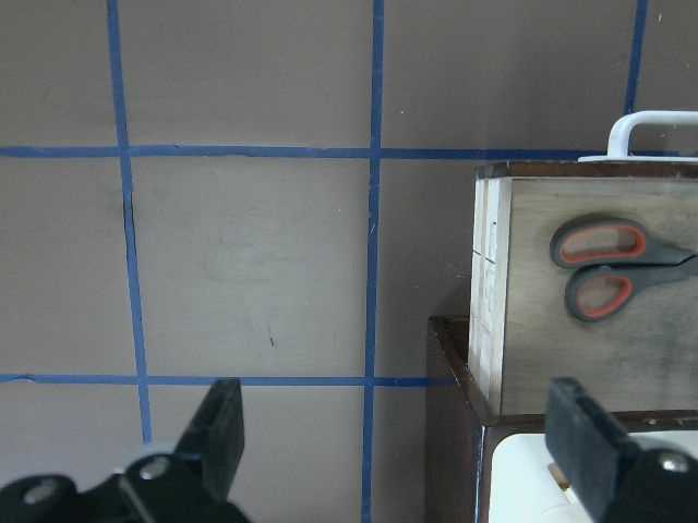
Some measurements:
The segment joining the spot at x=21, y=253 and the dark brown cabinet at x=447, y=391 has a length of 0.428 metres.
Comparing the dark brown cabinet at x=447, y=391 with the spot at x=21, y=253, the object at greater depth is the spot at x=21, y=253.
Of the spot at x=488, y=484 and the spot at x=565, y=471, the more remote from the camera is the spot at x=488, y=484.
The z-distance from the camera to the spot at x=365, y=45 is 0.464 metres.
